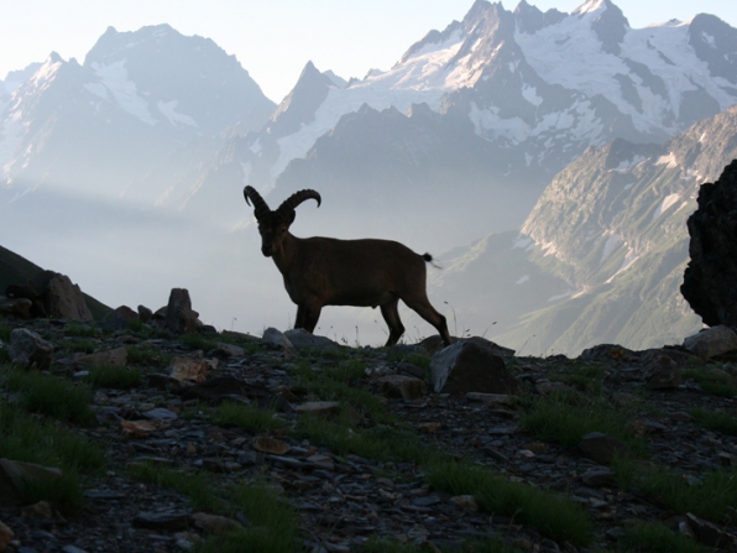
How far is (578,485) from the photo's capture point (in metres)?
13.1

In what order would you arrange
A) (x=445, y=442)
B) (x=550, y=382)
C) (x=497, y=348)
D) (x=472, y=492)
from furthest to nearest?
1. (x=497, y=348)
2. (x=550, y=382)
3. (x=445, y=442)
4. (x=472, y=492)

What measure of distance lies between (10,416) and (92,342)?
9.92 m

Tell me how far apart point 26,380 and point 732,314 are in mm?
33562

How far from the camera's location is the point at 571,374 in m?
22.6

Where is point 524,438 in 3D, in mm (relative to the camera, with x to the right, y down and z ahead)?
(1617, 1675, 15598)

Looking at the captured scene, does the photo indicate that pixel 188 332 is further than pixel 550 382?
Yes

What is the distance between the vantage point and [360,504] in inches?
437

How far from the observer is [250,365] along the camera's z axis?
2084 centimetres

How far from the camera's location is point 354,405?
55.2 feet

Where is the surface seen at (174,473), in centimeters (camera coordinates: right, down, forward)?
(-140, 142, 1087)

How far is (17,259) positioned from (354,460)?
175 feet

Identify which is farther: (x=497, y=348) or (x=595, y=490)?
(x=497, y=348)

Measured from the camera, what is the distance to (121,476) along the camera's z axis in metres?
10.8

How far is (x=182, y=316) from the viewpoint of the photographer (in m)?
27.3

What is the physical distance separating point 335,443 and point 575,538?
3.39 meters

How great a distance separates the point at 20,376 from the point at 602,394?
8.96 m

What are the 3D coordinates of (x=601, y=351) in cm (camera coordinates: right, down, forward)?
(448, 145, 2898)

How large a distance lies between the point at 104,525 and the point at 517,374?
1410 centimetres

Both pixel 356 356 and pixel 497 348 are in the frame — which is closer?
pixel 356 356

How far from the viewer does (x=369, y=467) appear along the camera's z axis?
42.0 ft

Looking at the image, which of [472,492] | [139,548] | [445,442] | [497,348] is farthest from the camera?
[497,348]

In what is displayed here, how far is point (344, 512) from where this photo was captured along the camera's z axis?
421 inches
